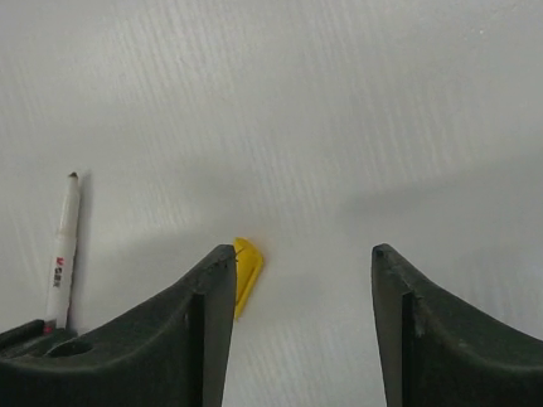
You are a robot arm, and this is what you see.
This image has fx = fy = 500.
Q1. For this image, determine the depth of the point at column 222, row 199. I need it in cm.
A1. 21.4 cm

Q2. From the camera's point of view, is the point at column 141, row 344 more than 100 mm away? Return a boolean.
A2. false

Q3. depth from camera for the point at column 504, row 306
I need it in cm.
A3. 17.9 cm

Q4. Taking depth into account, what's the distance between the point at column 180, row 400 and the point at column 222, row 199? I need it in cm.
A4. 13.3 cm

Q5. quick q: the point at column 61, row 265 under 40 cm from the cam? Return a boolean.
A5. true

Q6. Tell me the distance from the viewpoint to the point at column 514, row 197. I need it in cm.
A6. 17.3 cm

